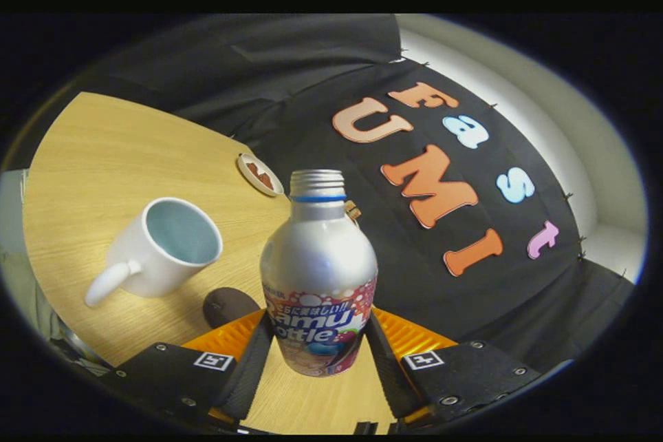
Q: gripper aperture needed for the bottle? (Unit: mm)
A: about 64 mm
